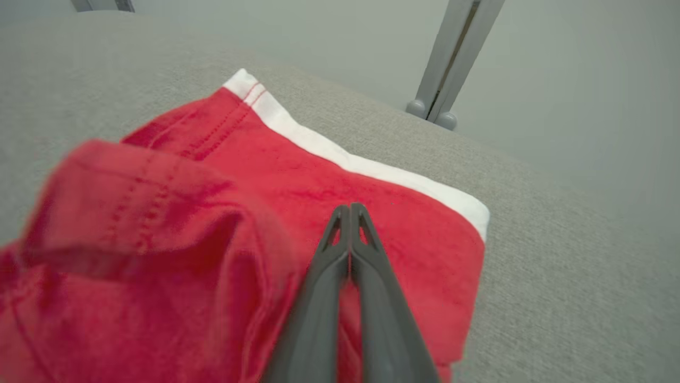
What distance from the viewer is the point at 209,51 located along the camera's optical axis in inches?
12.25

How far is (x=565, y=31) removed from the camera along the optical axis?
0.363 meters

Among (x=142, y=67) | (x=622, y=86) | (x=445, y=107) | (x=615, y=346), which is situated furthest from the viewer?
(x=445, y=107)

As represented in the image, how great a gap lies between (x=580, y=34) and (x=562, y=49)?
1.04 inches

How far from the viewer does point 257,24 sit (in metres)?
0.607

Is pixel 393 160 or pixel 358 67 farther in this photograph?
pixel 358 67

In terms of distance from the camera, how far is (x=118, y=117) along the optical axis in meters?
0.205

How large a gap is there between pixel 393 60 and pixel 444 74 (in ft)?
0.333

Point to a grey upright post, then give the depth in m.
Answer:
[448,51], 0.460 m

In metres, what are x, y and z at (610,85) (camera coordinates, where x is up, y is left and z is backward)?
(0.159, -0.407, -0.374)

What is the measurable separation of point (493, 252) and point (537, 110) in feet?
1.328

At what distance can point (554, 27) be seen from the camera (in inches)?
14.45

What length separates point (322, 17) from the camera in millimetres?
523

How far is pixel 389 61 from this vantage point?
51.7 cm

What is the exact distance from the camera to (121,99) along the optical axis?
222 millimetres

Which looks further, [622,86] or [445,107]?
[445,107]

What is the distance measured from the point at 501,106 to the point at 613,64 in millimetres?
156

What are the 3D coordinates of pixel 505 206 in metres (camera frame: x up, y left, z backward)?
(-0.012, -0.133, -0.208)
